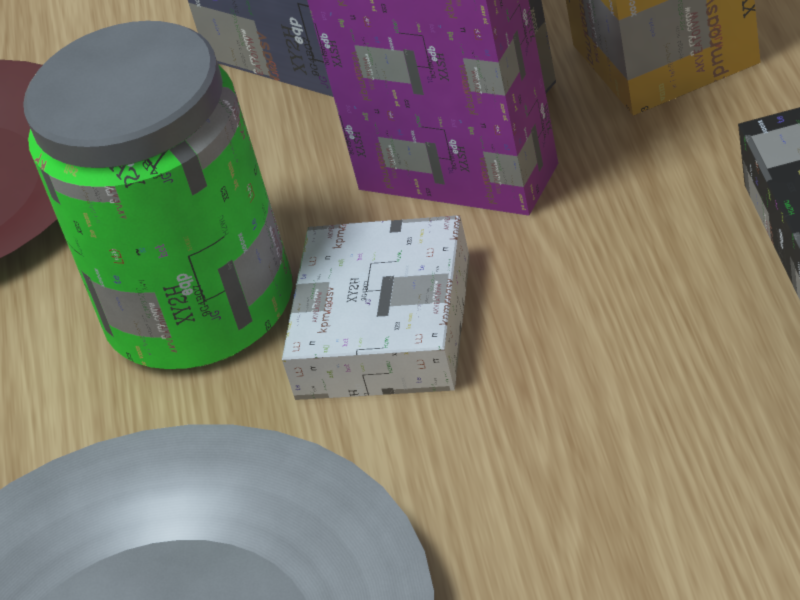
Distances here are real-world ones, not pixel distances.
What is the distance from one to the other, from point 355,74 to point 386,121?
0.027 metres

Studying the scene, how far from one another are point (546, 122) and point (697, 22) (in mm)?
87

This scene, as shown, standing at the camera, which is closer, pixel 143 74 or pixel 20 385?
pixel 143 74

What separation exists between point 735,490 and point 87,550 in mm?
261

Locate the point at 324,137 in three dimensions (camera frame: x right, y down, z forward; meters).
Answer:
(-0.037, -0.079, 1.029)

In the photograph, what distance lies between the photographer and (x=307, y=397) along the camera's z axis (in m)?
0.899

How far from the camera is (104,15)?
1143mm

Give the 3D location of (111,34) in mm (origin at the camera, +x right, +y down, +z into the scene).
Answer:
(-122, -112, 891)

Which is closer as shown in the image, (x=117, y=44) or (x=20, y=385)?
(x=117, y=44)

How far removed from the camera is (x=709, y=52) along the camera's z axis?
3.243ft

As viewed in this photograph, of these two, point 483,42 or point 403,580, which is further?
point 483,42

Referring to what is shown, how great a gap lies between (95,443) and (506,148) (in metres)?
0.222

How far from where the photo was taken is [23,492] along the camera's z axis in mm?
867

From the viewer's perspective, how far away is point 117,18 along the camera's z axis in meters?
1.139

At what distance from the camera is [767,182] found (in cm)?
88.8

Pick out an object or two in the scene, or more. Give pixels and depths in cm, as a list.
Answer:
- box [378, 309]: 89.4 cm

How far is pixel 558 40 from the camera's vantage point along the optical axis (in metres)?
1.049

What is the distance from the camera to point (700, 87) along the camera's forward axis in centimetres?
100.0
